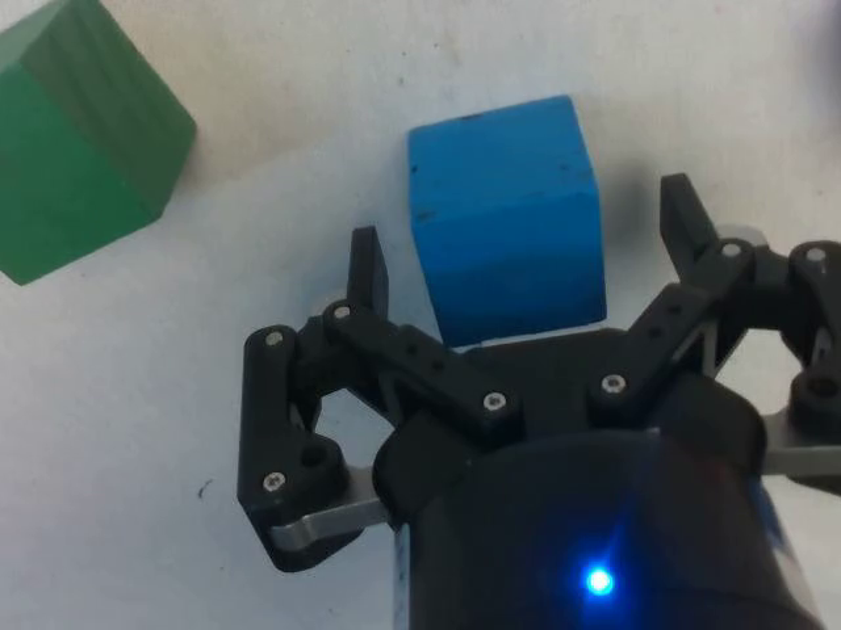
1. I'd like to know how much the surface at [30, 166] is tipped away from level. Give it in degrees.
3 deg
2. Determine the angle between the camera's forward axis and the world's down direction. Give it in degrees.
42 deg
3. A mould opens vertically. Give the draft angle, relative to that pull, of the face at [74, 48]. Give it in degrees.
2 deg
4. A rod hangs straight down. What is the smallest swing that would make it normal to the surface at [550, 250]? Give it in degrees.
1 deg
